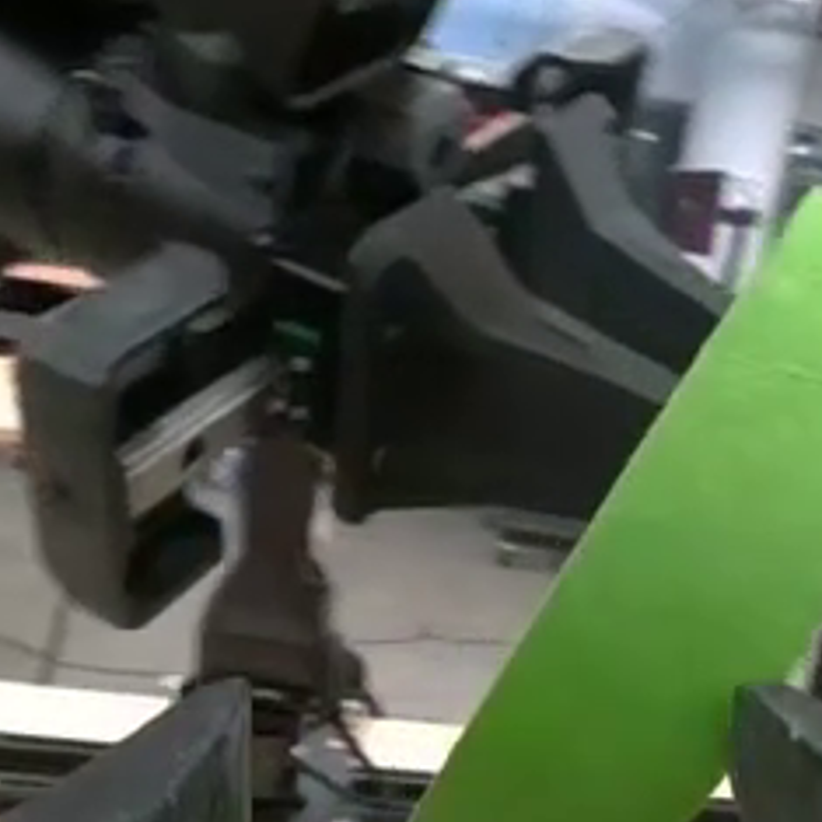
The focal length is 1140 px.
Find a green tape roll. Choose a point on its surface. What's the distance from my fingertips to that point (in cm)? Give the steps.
Where the fingertips would meet: at (506, 740), depth ≈ 11.0 cm
Green tape roll: at (694, 585), depth ≈ 11.3 cm
Ahead = object depth − fingertip depth = 11.3 − 11.0 = 0.3 cm
Right of the fingertips ≈ 1.9 cm
Down from the fingertips ≈ -1.5 cm
Distance = √(ahead² + right² + down²) = √(0.3² + 1.9² + (-1.5)²) = 2.4 cm
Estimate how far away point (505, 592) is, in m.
3.895
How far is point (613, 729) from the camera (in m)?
0.116
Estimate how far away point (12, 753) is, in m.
0.737
